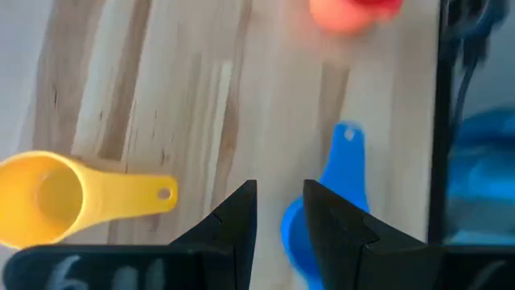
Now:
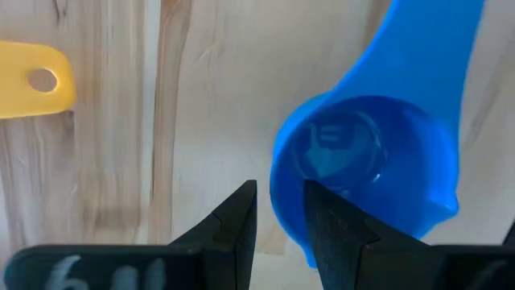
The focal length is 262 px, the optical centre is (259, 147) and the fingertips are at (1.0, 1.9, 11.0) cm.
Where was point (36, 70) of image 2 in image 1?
[162, 188]
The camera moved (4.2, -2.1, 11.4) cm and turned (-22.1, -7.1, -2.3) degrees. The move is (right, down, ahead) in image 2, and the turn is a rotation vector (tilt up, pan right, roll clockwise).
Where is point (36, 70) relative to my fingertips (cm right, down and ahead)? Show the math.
In image 1: (162, 188)
Lens distortion: small
Corrected for the turn = (162, 188) rotated by (22.1, 7.1, 2.3) degrees = (197, 83)
Parallax in x = 197 - 36 = 161 px
Pixels from centre = 197 - 259 = -62 px
Depth = (focal length * move right - pixels from centre * move ahead) / parallax = (262 * 4.2 - (-62) * 11.4) / 161 = (1100.4 - (-706.8)) / 161 = 1807.2 / 161 = 11.2 cm
Right of the camera ≈ -9.7 cm
Down from the camera ≈ -3.3 cm
Offset = (right, down, depth) - fingertips = (-9.7, -3.3, 11.2) - (1.0, 1.9, 11.0) = (-10.7, -5.2, 0.2) cm
Between the fingers? no
